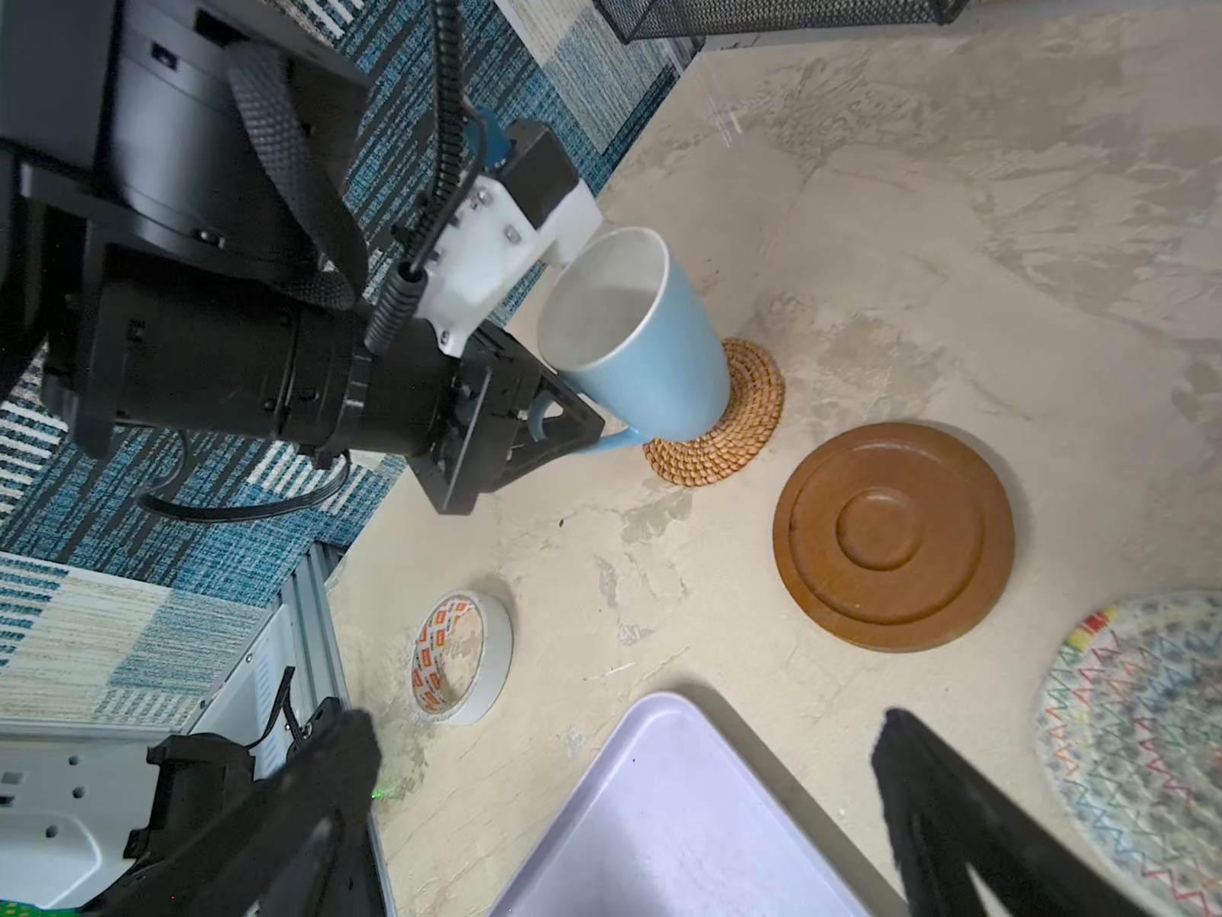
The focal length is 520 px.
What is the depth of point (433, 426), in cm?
21.5
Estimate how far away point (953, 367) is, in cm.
28.2
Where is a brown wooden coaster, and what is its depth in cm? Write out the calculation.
Position in the image: (891, 526)
Opposite edges: (893, 422), (893, 651)
Span in the image = 651 − 422 = 229 px
Physical span ≈ 10.9 cm
Depth = focal length × physical span ÷ span in the image = 520 × 10.9 ÷ 229 = 24.8 cm
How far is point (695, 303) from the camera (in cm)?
27.3
